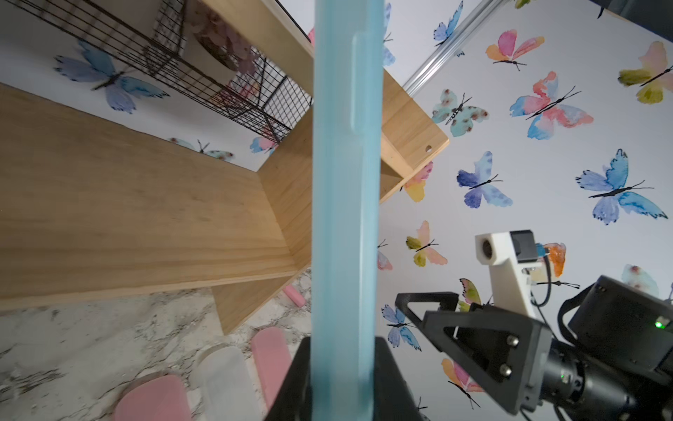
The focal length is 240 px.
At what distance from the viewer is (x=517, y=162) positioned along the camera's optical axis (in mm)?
574

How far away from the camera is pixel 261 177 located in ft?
1.45

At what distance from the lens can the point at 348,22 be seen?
0.207ft

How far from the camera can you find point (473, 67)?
646 mm

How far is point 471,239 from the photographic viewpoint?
61.5cm

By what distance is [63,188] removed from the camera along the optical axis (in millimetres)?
197

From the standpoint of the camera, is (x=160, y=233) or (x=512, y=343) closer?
(x=512, y=343)

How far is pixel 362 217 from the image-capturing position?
0.217ft

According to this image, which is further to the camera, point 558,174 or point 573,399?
point 558,174

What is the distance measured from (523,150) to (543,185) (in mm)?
90

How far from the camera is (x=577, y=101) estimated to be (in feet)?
1.72

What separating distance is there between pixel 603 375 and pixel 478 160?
528mm

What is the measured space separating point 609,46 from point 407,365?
0.85 meters

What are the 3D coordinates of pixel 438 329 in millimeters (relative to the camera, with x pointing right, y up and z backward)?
(80, -87, -192)

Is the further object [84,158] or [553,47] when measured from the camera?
[553,47]

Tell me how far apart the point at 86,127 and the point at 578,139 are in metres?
0.83

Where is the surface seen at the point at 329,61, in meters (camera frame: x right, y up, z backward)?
(-0.003, 0.039, -0.064)
